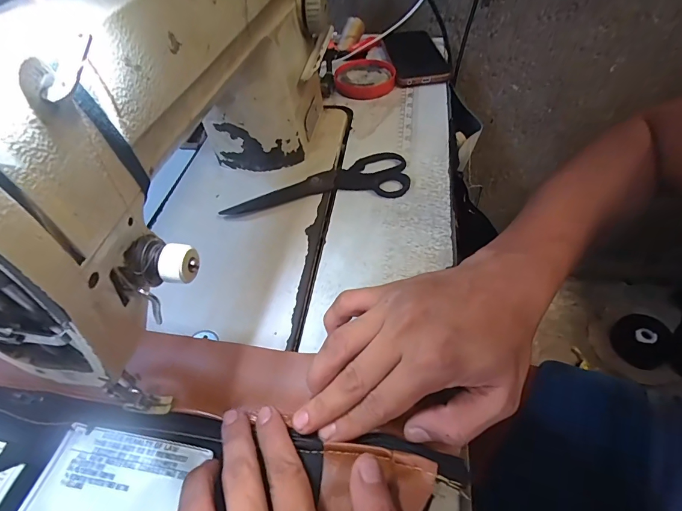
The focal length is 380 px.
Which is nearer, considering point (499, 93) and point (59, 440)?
point (59, 440)

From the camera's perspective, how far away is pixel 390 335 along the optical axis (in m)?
0.220

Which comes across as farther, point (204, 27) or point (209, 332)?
point (209, 332)

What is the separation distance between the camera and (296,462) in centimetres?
21.8

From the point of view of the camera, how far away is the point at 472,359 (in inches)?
8.23

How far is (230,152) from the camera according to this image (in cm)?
41.7

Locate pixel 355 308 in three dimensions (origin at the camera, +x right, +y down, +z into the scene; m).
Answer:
(0.009, 0.035, 0.253)

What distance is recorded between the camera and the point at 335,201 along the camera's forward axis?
0.395 meters

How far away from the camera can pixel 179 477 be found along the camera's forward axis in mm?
231

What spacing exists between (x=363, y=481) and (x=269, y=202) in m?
0.275

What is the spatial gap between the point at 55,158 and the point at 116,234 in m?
0.042

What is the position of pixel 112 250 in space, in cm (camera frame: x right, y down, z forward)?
(-10.2, -0.2, 17.0)

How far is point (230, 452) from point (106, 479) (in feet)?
0.297

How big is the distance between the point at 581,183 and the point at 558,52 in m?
0.541

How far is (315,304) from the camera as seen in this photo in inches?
12.33

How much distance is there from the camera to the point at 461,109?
59.4 cm

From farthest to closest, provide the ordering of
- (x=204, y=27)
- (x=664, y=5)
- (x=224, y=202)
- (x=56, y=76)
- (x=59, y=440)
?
(x=664, y=5)
(x=224, y=202)
(x=59, y=440)
(x=204, y=27)
(x=56, y=76)

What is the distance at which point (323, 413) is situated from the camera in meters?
0.237

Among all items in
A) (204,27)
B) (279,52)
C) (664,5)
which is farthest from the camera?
(664,5)

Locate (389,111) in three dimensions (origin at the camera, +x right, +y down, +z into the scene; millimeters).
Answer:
(63, -187, 495)

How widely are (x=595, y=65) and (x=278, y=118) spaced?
2.197ft

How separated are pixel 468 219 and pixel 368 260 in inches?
8.19

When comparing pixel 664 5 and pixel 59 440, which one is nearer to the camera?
pixel 59 440
